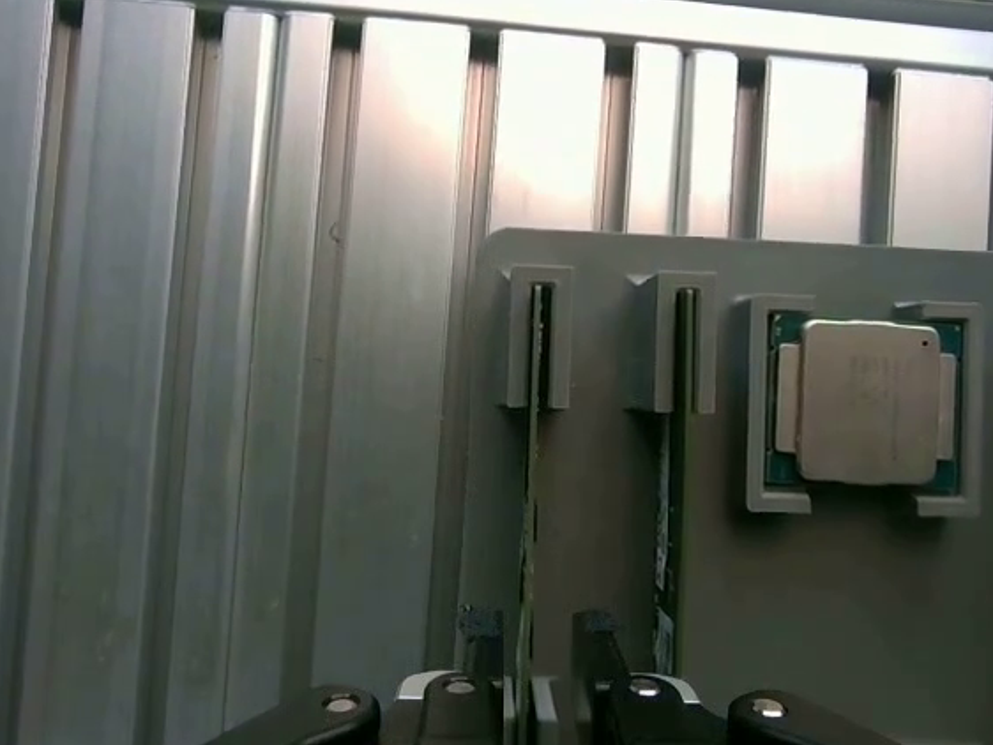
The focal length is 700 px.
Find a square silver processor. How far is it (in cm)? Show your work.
Location: (868, 373)
Edges: (866, 484), (872, 322)
Size in pixels = √((872 − 866)² + (484 − 322)²) = 162 px
Real size ≈ 4.3 cm
Depth = focal length × real size / size in pixels = 700 × 4.3 / 162 = 18.6 cm
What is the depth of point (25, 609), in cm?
19.1
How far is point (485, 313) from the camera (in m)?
0.197
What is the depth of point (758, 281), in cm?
19.7
